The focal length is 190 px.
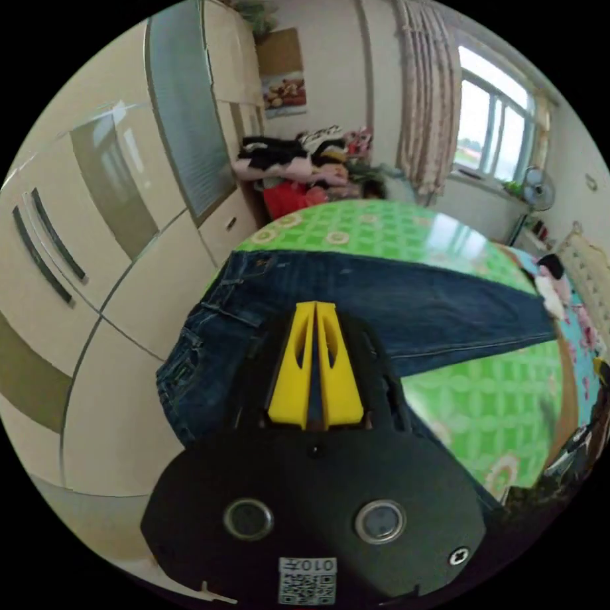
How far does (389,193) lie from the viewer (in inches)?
52.15

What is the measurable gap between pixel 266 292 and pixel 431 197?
2.062 meters

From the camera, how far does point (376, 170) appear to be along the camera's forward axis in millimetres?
1328

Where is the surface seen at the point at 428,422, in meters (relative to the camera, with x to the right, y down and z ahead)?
(0.199, 0.190, 0.225)

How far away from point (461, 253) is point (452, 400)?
1.560 feet

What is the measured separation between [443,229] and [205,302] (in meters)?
0.815

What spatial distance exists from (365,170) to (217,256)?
1.398 metres

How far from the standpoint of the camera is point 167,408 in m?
0.258

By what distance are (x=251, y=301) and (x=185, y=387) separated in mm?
216

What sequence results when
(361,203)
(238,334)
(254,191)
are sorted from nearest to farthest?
(238,334) < (361,203) < (254,191)

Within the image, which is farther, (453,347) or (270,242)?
(270,242)

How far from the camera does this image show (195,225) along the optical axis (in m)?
0.606

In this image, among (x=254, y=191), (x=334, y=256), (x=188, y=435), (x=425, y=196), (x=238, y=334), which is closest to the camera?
(x=188, y=435)

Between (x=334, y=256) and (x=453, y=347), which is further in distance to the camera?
(x=334, y=256)

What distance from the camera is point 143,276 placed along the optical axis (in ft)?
1.319

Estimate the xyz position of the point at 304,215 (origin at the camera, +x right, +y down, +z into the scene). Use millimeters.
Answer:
(-2, -326, 641)

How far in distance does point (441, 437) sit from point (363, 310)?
274mm

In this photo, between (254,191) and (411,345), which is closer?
(411,345)

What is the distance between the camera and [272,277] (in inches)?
16.62

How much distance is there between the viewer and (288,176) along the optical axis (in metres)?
0.854

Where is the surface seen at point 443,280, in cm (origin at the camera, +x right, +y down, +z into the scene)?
(34.9, -6.4, 39.3)

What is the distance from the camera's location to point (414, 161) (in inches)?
49.70

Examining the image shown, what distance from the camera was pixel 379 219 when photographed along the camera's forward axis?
1.954 feet
